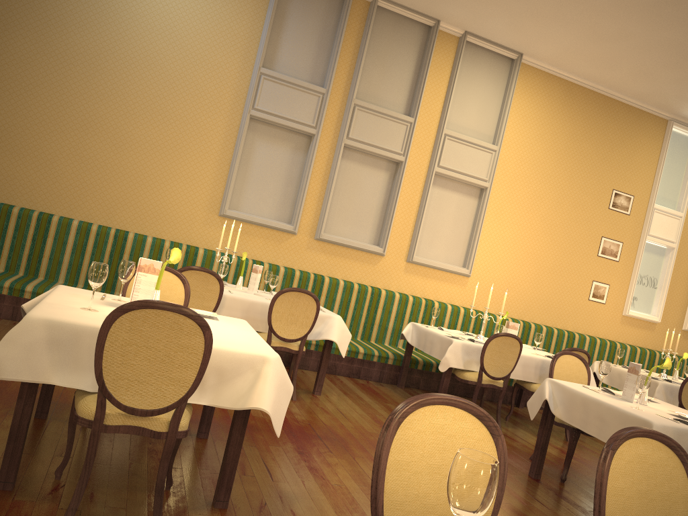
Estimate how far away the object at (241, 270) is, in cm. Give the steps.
Opposite edges: (244, 252), (238, 289)
Physical size ≈ 36.8 cm
Size in the image = √((244 − 238)² + (289 − 252)²) = 37 px
Focal length ≈ 600 px
Depth = focal length × physical size ÷ size in the image = 600 × 36.8 ÷ 37 = 596.8 cm
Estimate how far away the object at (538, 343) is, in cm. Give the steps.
Opposite edges: (538, 332), (537, 353)
Physical size ≈ 22.6 cm
Size in the image = √((538 − 537)² + (353 − 332)²) = 21 px
Depth = focal length × physical size ÷ size in the image = 600 × 22.6 ÷ 21 = 645.7 cm
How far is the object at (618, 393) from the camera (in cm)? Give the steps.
Opposite edges: (601, 388), (635, 398)
Physical size ≈ 27.1 cm
Size in the image = √((635 − 601)² + (398 − 388)²) = 35 px
Depth = focal length × physical size ÷ size in the image = 600 × 27.1 ÷ 35 = 464.6 cm
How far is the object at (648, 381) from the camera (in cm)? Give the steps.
Opposite edges: (671, 359), (636, 406)
Physical size ≈ 41.7 cm
Size in the image = √((671 − 636)² + (406 − 359)²) = 59 px
Depth = focal length × physical size ÷ size in the image = 600 × 41.7 ÷ 59 = 424.1 cm
